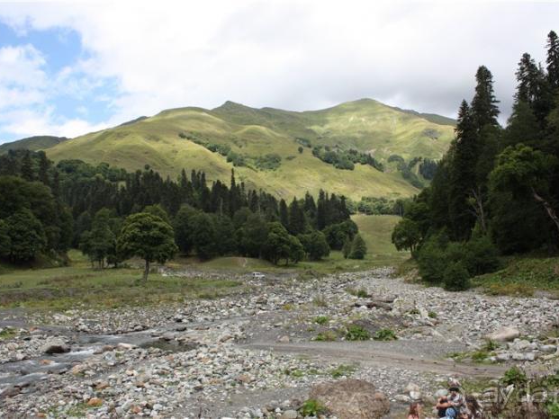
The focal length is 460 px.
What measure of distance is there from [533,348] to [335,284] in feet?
161

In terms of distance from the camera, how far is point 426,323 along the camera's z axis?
28732mm

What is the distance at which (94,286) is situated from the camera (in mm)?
56818

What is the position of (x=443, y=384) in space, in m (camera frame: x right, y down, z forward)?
(5.77, 6.17, 16.31)

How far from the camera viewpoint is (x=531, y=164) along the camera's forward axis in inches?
1680

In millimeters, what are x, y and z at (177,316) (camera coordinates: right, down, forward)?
(-8944, 9374, 40276)

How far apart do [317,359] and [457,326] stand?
10152mm

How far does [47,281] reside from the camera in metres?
58.9

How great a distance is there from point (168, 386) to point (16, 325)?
75.8 ft

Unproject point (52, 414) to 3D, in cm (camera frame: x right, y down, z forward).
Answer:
(-758, 687, 1525)

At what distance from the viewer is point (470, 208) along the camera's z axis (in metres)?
66.8

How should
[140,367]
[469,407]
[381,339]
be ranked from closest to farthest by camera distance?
[469,407] < [140,367] < [381,339]

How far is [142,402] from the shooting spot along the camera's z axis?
15.6 metres

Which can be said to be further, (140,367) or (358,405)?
(140,367)

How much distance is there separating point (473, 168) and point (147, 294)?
43898 mm

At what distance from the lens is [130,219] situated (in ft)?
224

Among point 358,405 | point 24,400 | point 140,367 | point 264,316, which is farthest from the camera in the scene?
point 264,316

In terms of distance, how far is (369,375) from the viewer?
1812cm

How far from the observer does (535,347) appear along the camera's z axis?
66.1 feet

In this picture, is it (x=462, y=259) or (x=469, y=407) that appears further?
(x=462, y=259)

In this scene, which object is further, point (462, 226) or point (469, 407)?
point (462, 226)

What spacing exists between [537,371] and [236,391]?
1078 centimetres

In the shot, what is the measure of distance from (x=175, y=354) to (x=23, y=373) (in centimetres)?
731
